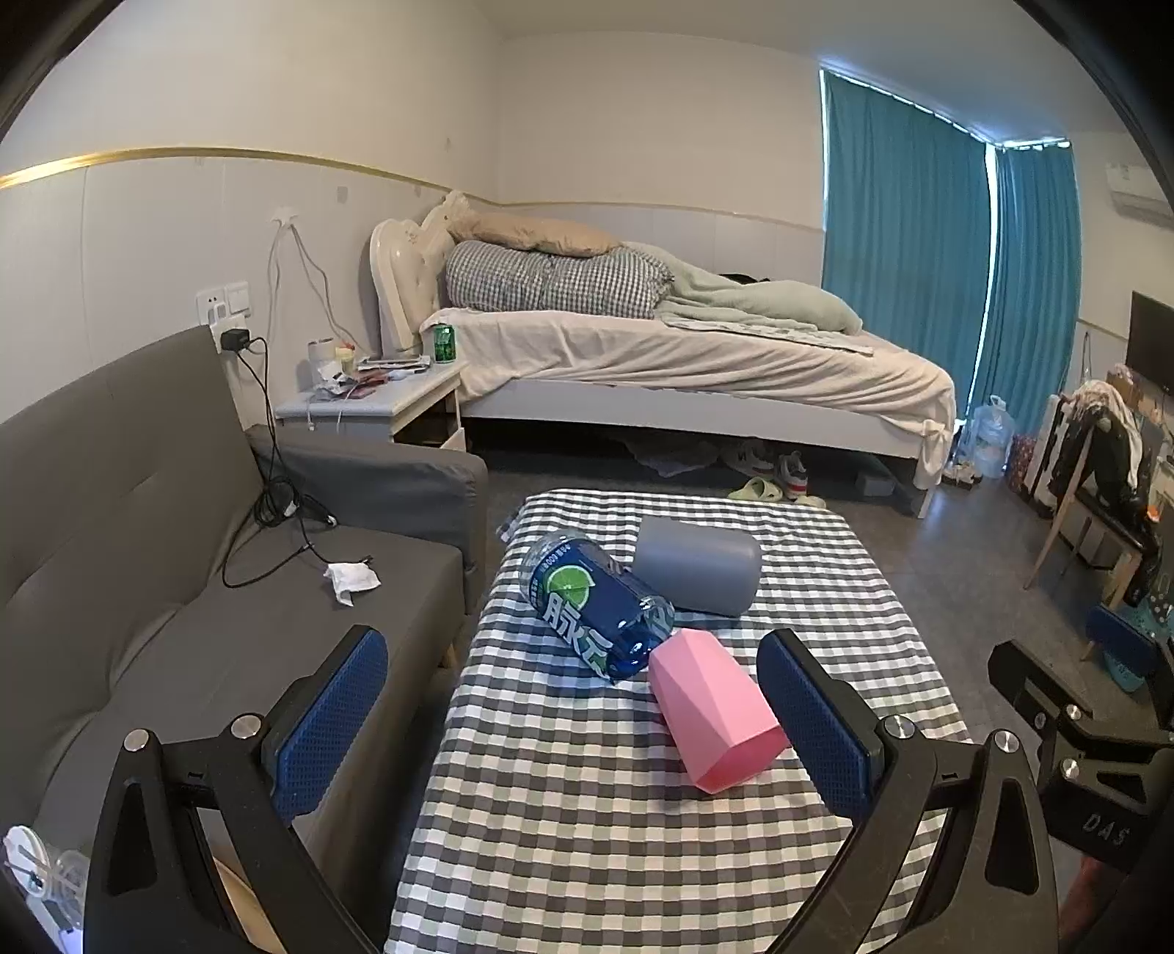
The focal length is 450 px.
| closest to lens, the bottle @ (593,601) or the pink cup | The pink cup |
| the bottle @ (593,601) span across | 7 cm |
